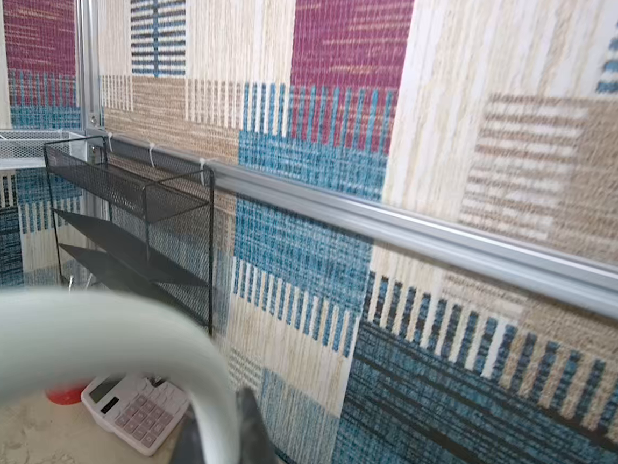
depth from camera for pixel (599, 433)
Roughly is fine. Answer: 389 mm.
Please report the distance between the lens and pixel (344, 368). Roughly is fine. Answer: 512 mm.
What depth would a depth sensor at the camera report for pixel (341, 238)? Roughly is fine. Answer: 475 mm.
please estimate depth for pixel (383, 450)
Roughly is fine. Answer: 503 mm.
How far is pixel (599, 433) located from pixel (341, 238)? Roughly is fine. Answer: 266 mm.
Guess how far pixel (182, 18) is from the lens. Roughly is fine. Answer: 517 mm.
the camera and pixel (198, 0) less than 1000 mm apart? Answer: Yes.
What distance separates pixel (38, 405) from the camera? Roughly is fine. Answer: 525 mm.
